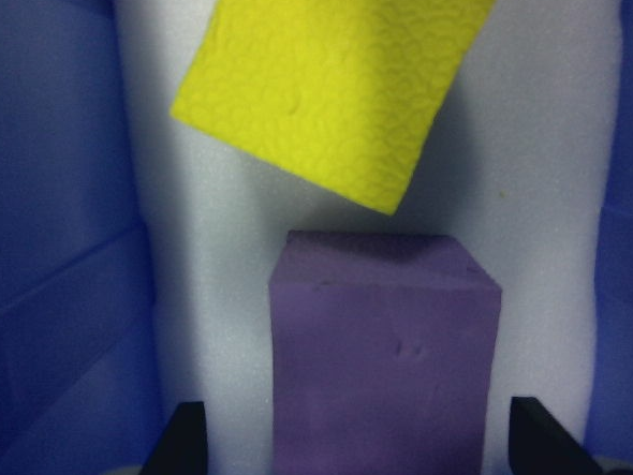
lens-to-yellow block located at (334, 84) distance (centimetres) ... 11.6
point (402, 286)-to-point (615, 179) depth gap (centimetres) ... 4.7
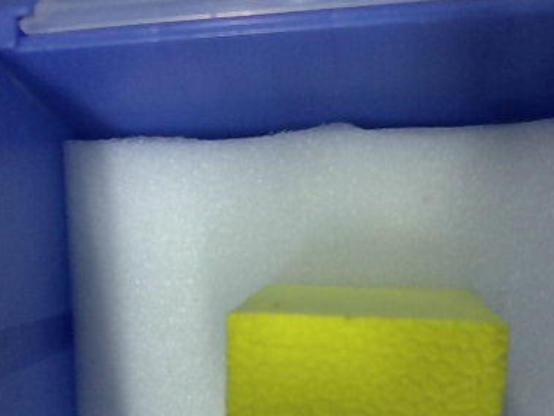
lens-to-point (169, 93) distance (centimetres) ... 18.6
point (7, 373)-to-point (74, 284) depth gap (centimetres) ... 2.9
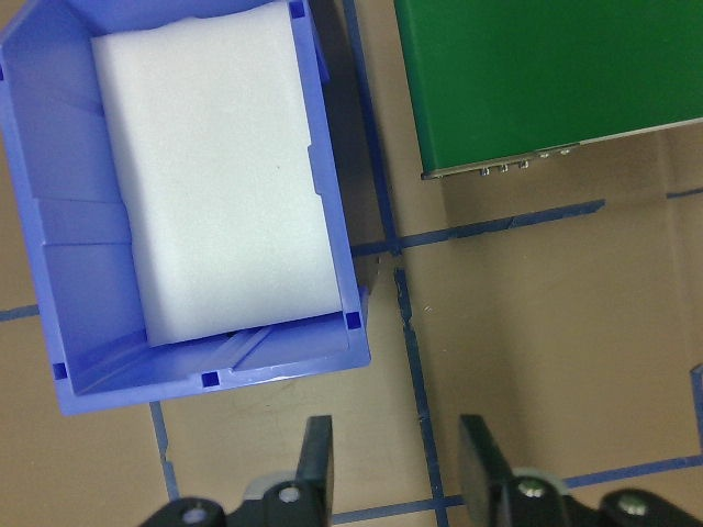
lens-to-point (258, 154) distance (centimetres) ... 41.1
